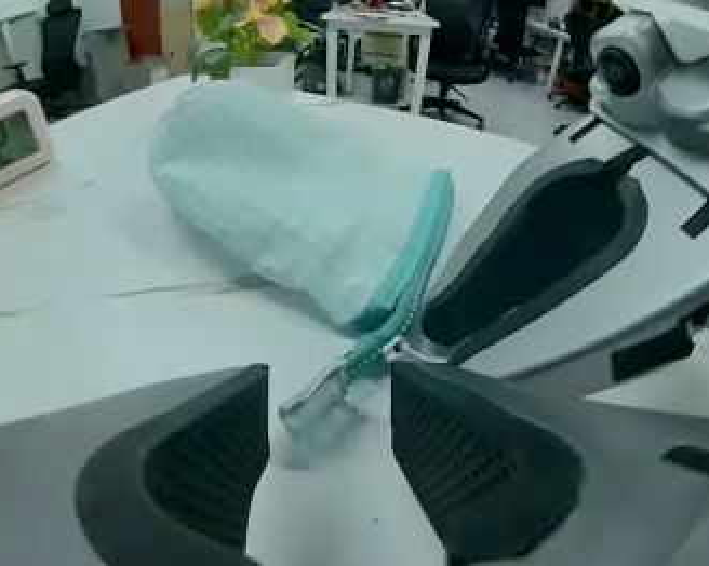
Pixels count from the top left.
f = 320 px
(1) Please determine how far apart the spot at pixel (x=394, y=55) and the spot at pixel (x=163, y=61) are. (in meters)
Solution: roughly 2.126 meters
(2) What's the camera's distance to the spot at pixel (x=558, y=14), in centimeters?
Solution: Depth: 277.7 centimeters.
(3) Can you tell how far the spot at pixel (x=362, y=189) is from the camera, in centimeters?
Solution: Roughly 18.7 centimeters.
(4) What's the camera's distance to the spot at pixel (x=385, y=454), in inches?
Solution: I'd say 4.5 inches.
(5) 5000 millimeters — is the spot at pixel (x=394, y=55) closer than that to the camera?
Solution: Yes.
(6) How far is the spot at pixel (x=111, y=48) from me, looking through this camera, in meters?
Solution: The camera is 1.789 meters from the spot at pixel (x=111, y=48).
